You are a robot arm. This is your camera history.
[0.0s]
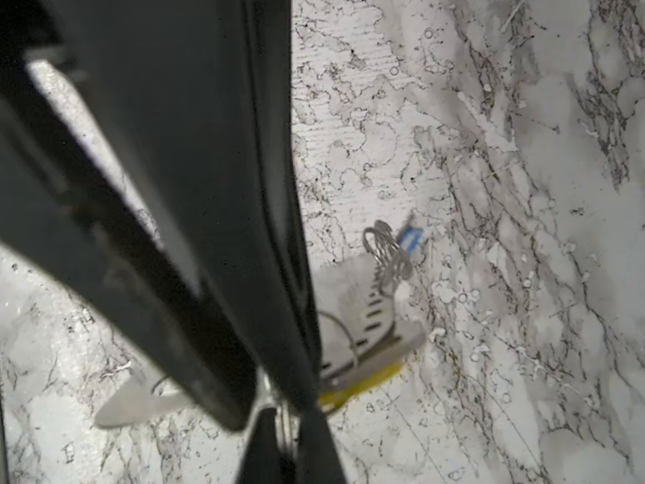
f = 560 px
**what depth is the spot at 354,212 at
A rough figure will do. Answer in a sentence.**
The spot at 354,212 has a depth from the camera of 34 cm.

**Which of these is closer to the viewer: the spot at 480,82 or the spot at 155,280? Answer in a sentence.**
Between the spot at 155,280 and the spot at 480,82, the nearer to the camera turns out to be the spot at 155,280.

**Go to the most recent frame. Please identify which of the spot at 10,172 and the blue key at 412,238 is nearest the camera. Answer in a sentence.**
Comparing the spot at 10,172 with the blue key at 412,238, the nearer to the camera is the spot at 10,172.

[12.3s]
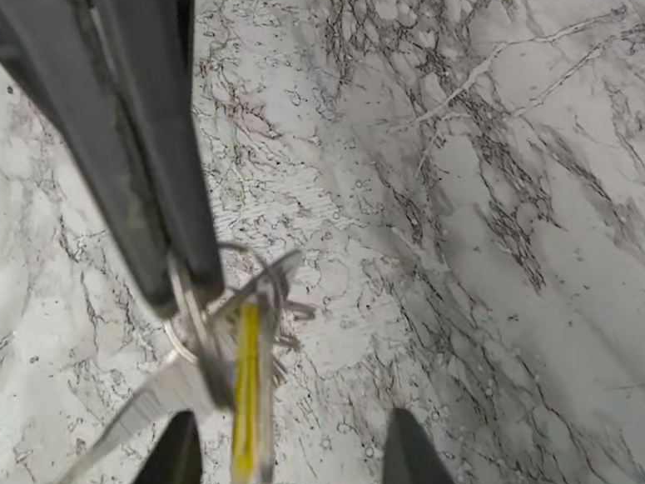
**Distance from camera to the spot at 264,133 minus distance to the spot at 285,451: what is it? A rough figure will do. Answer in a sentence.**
Relative to the camera, the spot at 264,133 is deeper than the spot at 285,451 by 6 cm.

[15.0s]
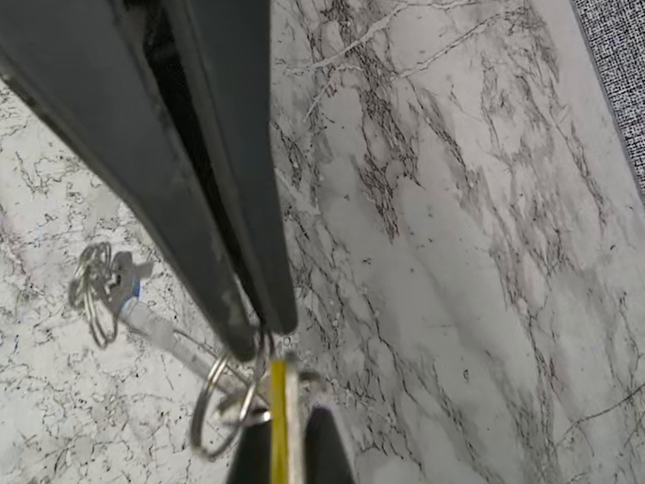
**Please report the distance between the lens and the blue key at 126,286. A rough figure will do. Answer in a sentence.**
The blue key at 126,286 has a depth from the camera of 37 cm.

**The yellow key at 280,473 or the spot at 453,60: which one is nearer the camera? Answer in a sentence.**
Weighing the yellow key at 280,473 against the spot at 453,60 for camera distance, the nearer is the yellow key at 280,473.

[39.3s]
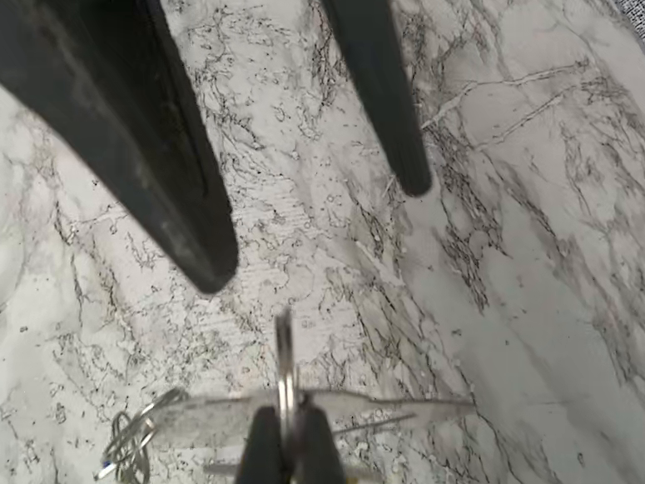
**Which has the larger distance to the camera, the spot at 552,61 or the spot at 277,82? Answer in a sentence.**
Of the spot at 552,61 and the spot at 277,82, the one sitting further away is the spot at 552,61.

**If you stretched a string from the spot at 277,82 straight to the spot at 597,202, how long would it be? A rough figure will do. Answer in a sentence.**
From the spot at 277,82 to the spot at 597,202 it is 32 cm.

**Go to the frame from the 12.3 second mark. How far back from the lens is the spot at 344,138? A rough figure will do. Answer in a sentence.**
In camera coordinates, the spot at 344,138 has a depth of 43 cm.

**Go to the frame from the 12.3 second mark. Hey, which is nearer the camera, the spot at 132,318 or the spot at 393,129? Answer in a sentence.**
Of the spot at 132,318 and the spot at 393,129, the camera is closer to the spot at 132,318.

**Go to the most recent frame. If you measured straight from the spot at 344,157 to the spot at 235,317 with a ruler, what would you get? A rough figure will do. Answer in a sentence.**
The distance from the spot at 344,157 to the spot at 235,317 is 16 cm.

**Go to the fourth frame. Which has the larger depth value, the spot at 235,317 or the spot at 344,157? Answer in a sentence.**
Of the pair the spot at 235,317 and the spot at 344,157, the one farther out is the spot at 344,157.

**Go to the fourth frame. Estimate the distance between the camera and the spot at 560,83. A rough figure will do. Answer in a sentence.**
Along the camera's viewing axis, the spot at 560,83 is 58 cm out.

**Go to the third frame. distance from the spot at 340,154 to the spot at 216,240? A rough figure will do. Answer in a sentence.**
The actual distance between the spot at 340,154 and the spot at 216,240 is close to 37 cm.

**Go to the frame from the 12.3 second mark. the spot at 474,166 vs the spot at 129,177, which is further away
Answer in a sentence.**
Between the spot at 474,166 and the spot at 129,177, the more distant from the lens is the spot at 474,166.

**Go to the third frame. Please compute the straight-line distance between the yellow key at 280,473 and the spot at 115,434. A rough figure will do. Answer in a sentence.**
Measured in 3D, the distance from the yellow key at 280,473 to the spot at 115,434 is 31 cm.

